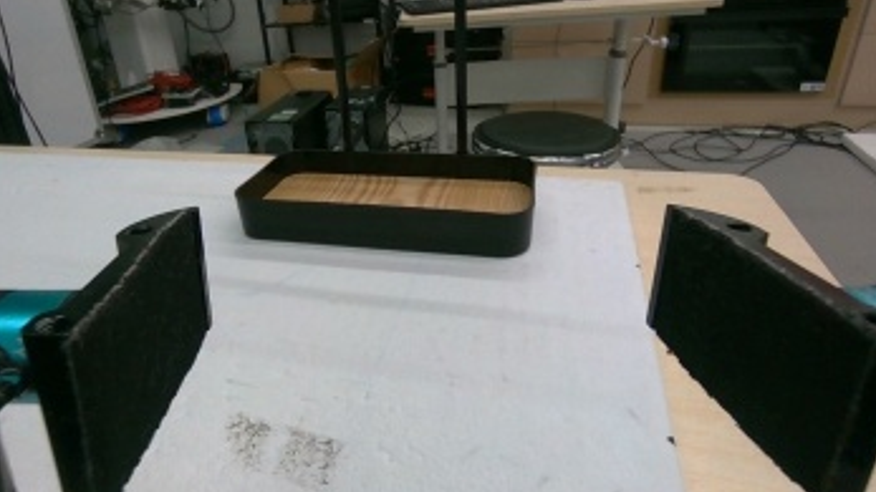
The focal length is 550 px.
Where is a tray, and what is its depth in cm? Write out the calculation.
Position in the image: (354, 215)
Edge pixels: (235, 196), (533, 208)
Apparent span = √((533 - 235)² + (208 - 196)²) = 298 px
Real span ≈ 19.8 cm
Depth = focal length × real span / apparent span = 550 × 19.8 / 298 = 36.5 cm
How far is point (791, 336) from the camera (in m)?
0.071
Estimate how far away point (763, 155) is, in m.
1.998
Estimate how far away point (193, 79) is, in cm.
304.0
